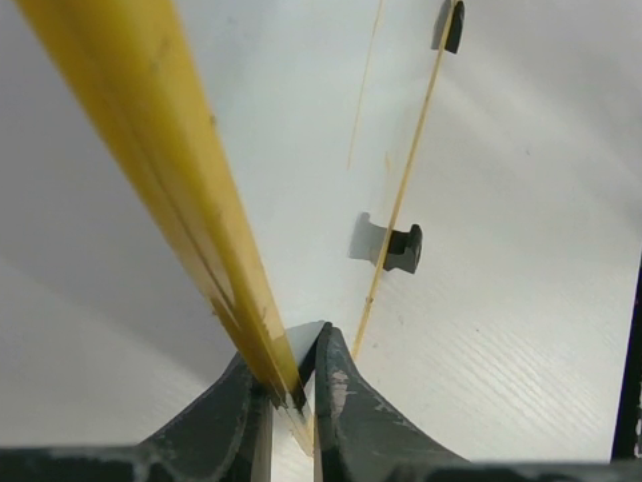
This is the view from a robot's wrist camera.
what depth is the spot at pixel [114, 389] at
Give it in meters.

0.215

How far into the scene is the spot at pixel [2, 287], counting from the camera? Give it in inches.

8.0

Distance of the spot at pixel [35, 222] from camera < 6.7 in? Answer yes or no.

No

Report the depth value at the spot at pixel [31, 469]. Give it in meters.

0.033

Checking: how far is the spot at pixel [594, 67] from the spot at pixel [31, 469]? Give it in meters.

0.541

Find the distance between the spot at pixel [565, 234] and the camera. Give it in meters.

0.405

